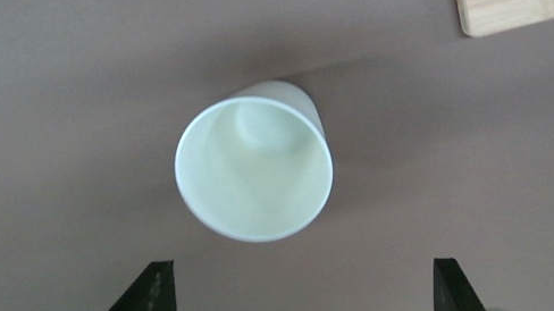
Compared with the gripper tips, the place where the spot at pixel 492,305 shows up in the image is lower.
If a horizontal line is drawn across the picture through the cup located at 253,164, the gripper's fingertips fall below it.
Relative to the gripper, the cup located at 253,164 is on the left.
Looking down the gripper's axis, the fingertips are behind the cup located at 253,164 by 12.0 cm.
